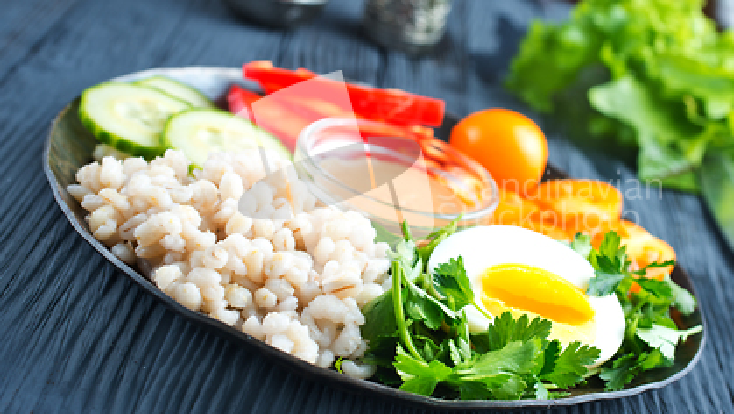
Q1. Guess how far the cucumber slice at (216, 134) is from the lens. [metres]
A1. Around 0.296 metres.

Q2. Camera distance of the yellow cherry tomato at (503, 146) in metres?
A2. About 0.350 metres from the camera.

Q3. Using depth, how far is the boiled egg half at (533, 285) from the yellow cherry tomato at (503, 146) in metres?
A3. Somewhere around 0.085 metres.

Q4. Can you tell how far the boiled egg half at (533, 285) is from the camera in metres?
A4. Looks like 0.276 metres.

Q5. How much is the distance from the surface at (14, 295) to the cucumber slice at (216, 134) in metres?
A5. It's about 0.076 metres.

